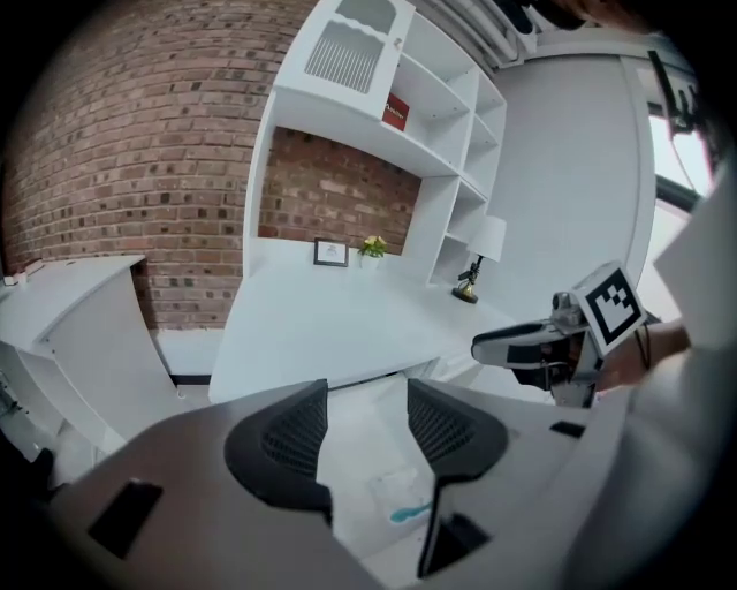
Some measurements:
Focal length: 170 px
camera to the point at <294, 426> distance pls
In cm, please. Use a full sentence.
The point at <294, 426> is at a depth of 7.3 cm.
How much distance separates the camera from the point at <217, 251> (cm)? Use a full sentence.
The camera sees the point at <217, 251> at a depth of 58.4 cm.
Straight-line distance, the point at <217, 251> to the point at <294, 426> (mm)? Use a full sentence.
The vector from the point at <217, 251> to the point at <294, 426> has a length of 819 mm.
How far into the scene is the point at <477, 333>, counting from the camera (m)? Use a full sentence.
The camera is separated from the point at <477, 333> by 0.465 m.
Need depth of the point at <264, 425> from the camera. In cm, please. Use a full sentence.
The distance from the camera to the point at <264, 425> is 5.4 cm.
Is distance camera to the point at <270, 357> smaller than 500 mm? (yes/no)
Yes.
